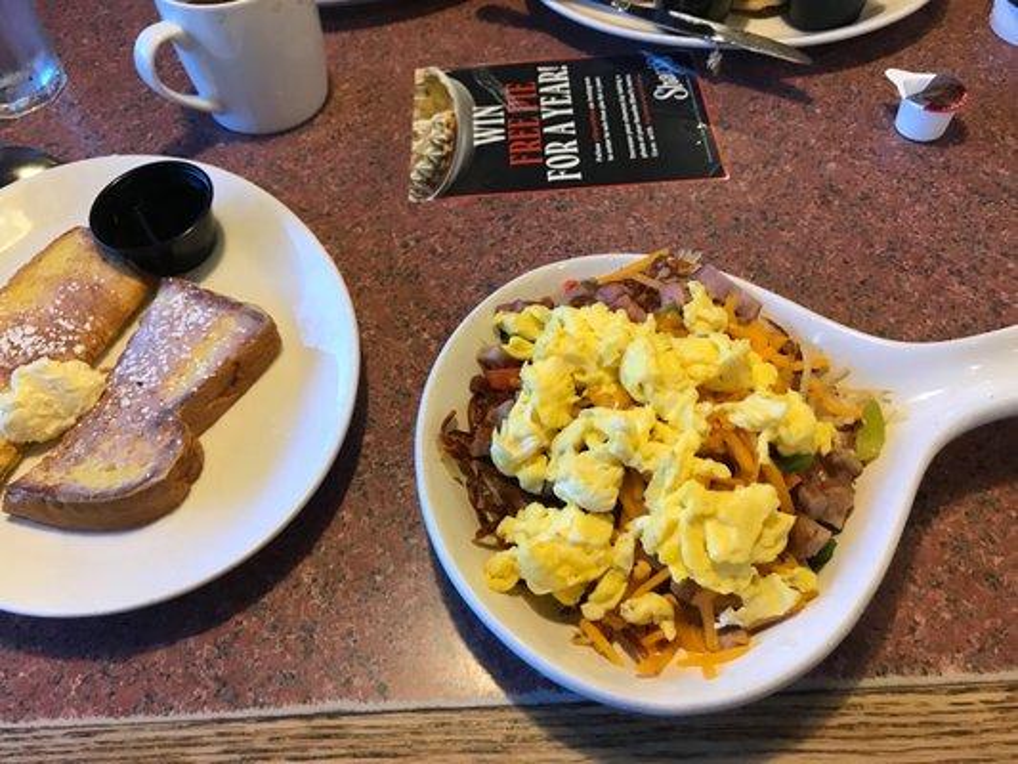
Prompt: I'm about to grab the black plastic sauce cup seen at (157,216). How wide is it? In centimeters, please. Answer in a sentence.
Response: It measures about 6.5cm.

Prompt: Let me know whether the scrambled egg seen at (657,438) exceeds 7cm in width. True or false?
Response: True

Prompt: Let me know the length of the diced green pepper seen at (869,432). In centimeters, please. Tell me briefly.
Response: 2.7cm or so.

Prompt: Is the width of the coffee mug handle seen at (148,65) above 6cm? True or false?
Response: False

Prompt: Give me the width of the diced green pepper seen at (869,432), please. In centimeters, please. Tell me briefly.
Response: 1.2cm

